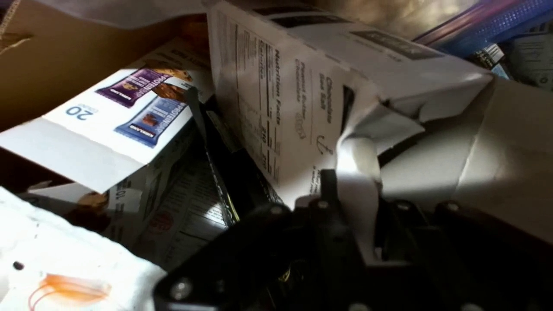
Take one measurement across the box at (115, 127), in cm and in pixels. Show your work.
True span ≈ 12.6 cm
Opposite edges: (93, 86), (158, 204)
Span in pixels = √((158 − 93)² + (204 − 86)²) = 135 px
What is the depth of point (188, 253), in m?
0.428
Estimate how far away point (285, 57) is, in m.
0.189
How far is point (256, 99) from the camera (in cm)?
23.5
